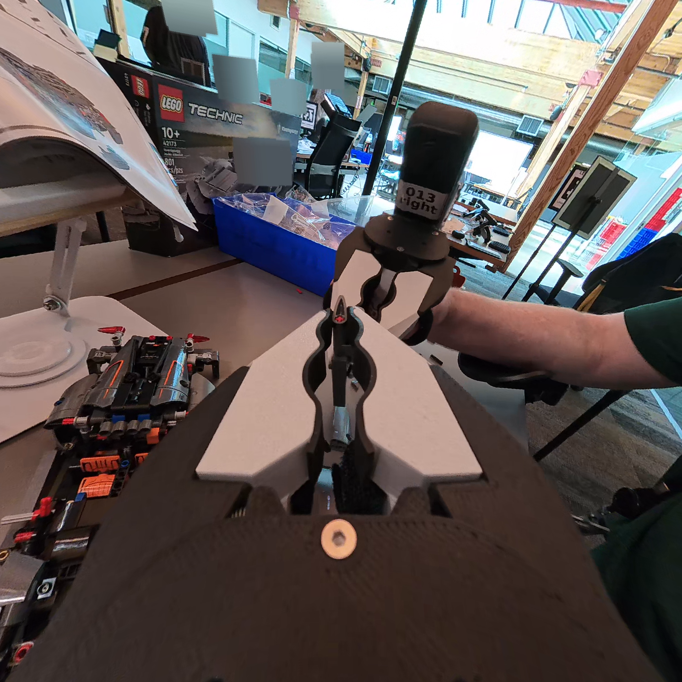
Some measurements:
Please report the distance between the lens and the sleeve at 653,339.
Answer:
About 12.7 in
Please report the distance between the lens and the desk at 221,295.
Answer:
About 18.9 in
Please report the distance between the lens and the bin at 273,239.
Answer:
About 20.9 in
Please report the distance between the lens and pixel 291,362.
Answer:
About 3.8 in
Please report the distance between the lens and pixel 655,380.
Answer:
About 13.1 in
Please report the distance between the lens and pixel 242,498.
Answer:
About 2.4 in
